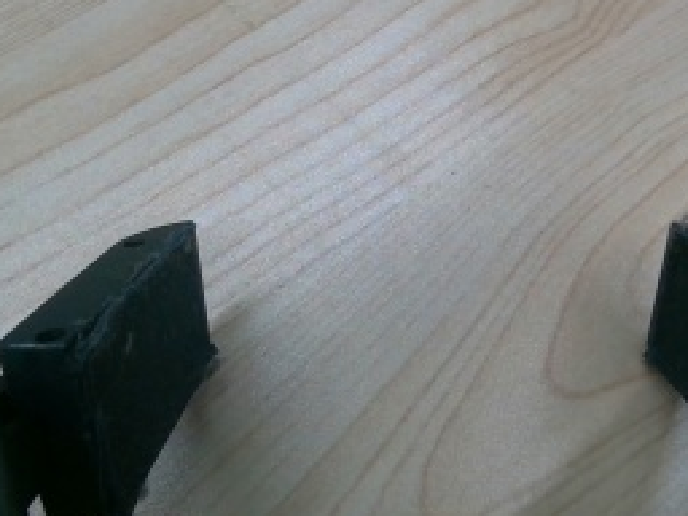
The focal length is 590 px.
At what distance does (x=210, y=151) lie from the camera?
4.84 inches

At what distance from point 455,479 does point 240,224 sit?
0.200 feet

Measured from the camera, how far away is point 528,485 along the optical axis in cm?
9.1

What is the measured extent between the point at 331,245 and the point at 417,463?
4.3 cm

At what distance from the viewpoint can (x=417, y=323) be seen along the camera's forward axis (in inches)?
4.09

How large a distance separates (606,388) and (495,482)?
0.025m

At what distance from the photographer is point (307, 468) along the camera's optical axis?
0.309 feet

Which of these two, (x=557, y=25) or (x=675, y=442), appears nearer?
(x=675, y=442)

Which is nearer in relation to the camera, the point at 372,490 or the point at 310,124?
the point at 372,490

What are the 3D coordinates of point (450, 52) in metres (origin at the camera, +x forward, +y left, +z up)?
(0.132, -0.024, 0.046)

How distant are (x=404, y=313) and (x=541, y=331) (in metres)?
0.025

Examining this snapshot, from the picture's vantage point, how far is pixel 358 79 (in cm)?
12.9

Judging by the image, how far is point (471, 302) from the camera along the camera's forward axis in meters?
0.105

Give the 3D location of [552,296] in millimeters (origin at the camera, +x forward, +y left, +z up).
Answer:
(104, -38, -7)

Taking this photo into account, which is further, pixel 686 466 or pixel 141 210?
pixel 141 210

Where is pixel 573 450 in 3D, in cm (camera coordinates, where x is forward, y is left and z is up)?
(9.3, -3.8, -3.2)

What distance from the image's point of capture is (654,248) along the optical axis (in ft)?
0.352

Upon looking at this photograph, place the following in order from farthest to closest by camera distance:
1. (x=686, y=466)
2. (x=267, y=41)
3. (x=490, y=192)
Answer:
(x=267, y=41) > (x=490, y=192) > (x=686, y=466)

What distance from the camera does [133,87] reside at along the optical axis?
0.433 ft

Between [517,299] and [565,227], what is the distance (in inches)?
0.73

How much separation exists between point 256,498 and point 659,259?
0.084 metres

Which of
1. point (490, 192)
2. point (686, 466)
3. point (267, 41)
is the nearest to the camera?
point (686, 466)

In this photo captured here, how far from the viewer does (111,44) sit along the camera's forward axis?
138 mm
